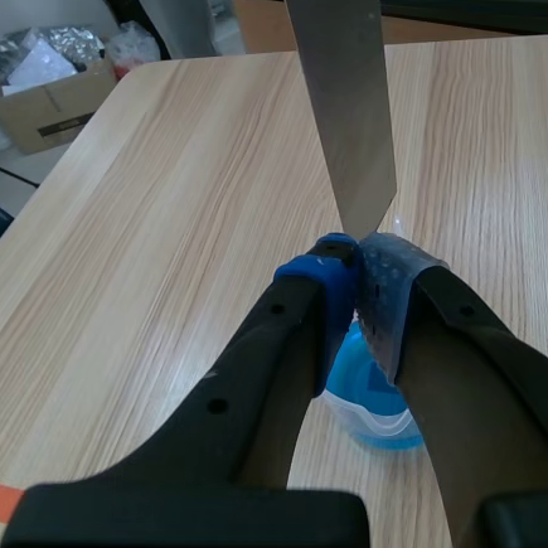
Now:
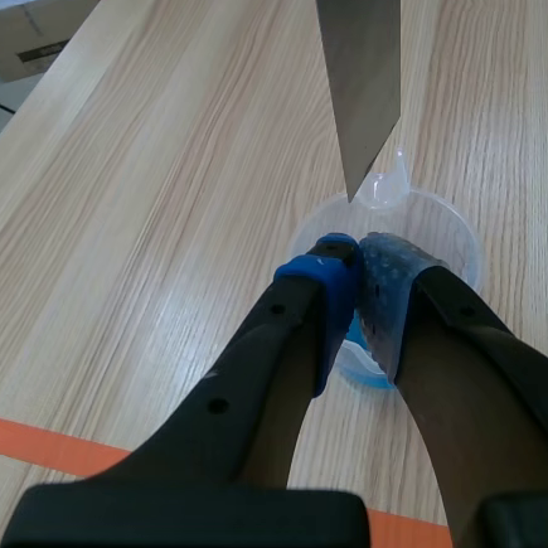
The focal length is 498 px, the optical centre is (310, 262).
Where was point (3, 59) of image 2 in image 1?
[24, 135]
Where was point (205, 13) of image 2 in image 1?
[215, 92]
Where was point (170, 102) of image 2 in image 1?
[182, 175]
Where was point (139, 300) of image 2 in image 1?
[152, 366]
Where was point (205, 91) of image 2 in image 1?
[215, 164]
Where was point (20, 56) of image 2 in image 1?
[40, 131]
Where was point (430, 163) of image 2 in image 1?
[429, 226]
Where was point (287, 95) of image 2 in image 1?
[292, 165]
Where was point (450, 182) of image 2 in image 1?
[449, 244]
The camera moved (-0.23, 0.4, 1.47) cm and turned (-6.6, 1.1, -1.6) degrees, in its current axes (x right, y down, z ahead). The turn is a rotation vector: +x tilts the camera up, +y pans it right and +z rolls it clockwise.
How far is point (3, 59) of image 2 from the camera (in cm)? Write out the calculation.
Match in image 1: (24, 135)
Lens distortion: small
Corrected for the turn = (24, 135) rotated by (6.6, -1.1, 1.6) degrees = (4, 61)
Disparity in y = 61 - 59 = 2 px, too small to triangulate
Depth ~ 187.8 cm
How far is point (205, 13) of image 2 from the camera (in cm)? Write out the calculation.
Match in image 1: (215, 92)
Lens distortion: small
Corrected for the turn = (215, 92) rotated by (6.6, -1.1, 1.6) degrees = (206, 21)
Disparity in y = 21 - 13 = 8 px, too small to triangulate
Depth ~ 54.5 cm
